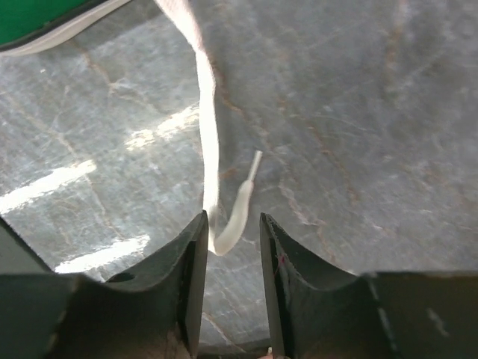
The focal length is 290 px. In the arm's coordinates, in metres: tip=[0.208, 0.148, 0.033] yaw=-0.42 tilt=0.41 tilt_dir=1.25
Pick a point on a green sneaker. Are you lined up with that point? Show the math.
Green sneaker: pixel (33, 25)
Spot straight below the gripper: (235, 197)
Error right in the picture ≈ -0.071 m
Error up in the picture ≈ 0.089 m
Picture right, in the arm's axes = (cos(yaw), sin(yaw)) = (cos(-0.42), sin(-0.42)) = (0.913, -0.408)
Picture up, in the arm's axes = (-sin(yaw), cos(yaw)) = (0.408, 0.913)
Move = error right × picture right + error up × picture up = -0.071 × (0.913, -0.408) + 0.089 × (0.408, 0.913) = (-0.029, 0.110) m
Goal = tip + move = (0.208, 0.148) + (-0.029, 0.110) = (0.179, 0.258) m
Length of the move = √((-0.029)² + 0.110²) = 0.114 m
Lined up (within 0.02 m)? 0.114 ≥ 0.02, so no
